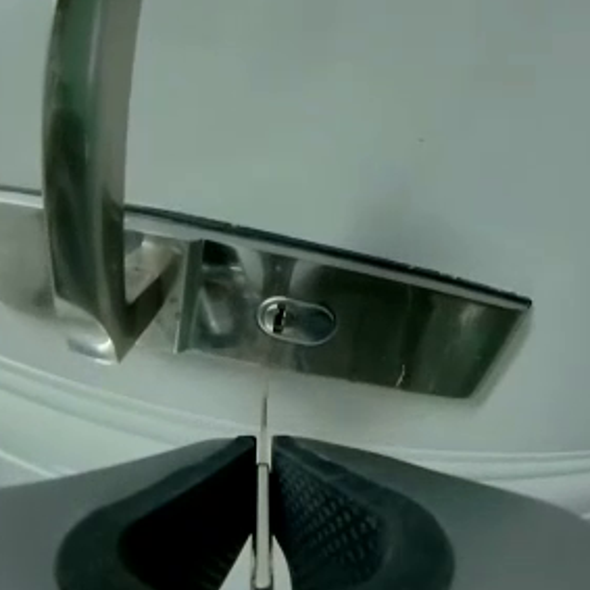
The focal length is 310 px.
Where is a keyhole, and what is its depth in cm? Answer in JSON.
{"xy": [292, 317], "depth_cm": 15.4}
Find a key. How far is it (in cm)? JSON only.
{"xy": [261, 407], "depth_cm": 19.4}
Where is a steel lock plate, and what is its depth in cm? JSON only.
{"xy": [418, 332], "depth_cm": 15.9}
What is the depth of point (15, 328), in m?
0.177
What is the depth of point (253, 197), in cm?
13.7
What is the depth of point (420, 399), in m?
0.189
